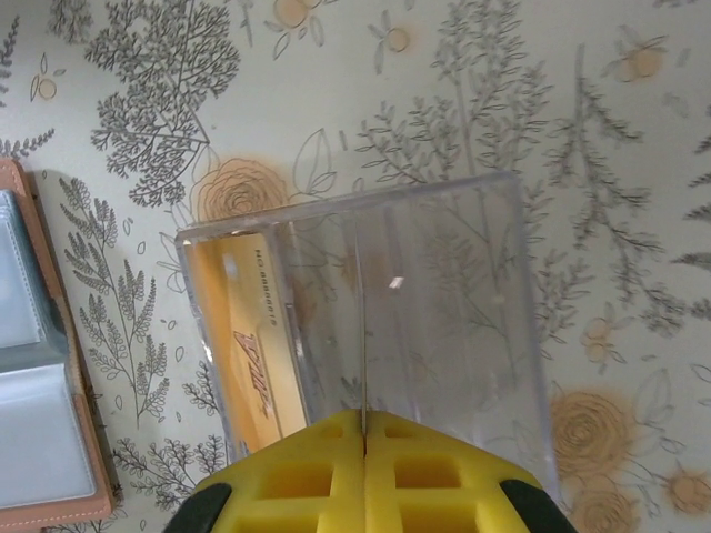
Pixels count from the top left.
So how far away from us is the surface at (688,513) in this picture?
19 cm
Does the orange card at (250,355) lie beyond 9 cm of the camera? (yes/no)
yes
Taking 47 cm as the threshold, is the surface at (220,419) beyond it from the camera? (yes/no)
no
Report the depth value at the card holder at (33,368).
18 cm
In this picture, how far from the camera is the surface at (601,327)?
18 cm
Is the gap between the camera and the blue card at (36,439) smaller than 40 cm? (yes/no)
yes
